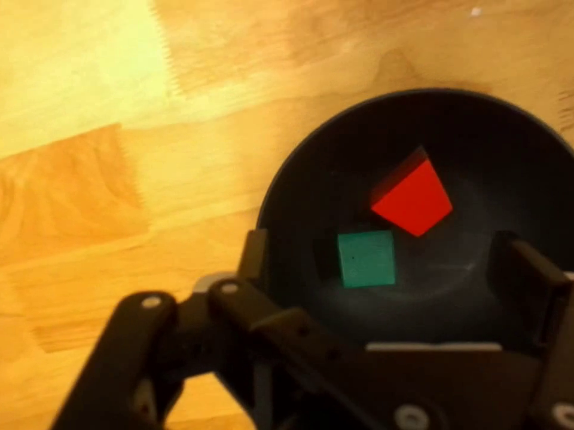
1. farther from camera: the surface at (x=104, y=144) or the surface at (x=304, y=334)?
The surface at (x=104, y=144).
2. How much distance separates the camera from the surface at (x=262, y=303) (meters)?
Approx. 0.108m.
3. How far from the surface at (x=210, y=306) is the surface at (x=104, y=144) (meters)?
Approx. 0.231m.
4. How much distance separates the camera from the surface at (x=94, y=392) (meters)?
Approx. 0.081m.
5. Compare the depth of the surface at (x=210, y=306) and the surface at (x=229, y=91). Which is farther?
The surface at (x=229, y=91).
